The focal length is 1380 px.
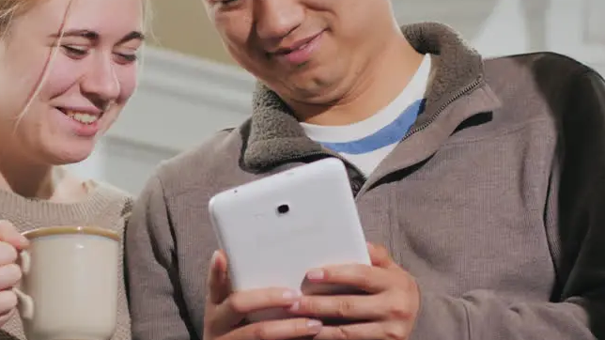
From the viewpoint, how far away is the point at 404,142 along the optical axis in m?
1.69

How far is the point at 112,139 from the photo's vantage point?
261 centimetres

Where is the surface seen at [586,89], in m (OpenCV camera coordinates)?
(0.35, -0.10, 1.71)

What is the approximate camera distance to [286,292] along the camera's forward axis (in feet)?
4.51

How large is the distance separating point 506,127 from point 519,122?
2cm

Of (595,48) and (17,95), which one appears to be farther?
(595,48)

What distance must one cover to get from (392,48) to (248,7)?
212 mm

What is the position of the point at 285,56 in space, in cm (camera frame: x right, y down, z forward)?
(-2, -14, 172)

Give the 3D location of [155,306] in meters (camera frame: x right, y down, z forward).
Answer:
(-0.18, 0.17, 1.74)

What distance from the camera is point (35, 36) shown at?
1731 mm

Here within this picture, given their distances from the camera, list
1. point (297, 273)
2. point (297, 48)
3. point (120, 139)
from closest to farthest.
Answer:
1. point (297, 273)
2. point (297, 48)
3. point (120, 139)

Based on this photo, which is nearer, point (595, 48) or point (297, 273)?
point (297, 273)

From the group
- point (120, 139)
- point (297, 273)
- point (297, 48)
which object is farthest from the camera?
point (120, 139)

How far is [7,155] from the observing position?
5.93 ft

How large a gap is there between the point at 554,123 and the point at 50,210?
657 millimetres

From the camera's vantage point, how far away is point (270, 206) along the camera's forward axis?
4.53 ft

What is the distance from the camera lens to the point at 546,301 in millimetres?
1636

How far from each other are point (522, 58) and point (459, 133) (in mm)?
175

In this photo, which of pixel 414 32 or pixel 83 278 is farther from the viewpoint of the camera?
pixel 414 32

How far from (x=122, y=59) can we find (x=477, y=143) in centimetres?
47

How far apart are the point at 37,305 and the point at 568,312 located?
575 millimetres

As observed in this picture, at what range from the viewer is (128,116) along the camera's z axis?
262 cm

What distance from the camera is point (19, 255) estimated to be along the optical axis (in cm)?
147
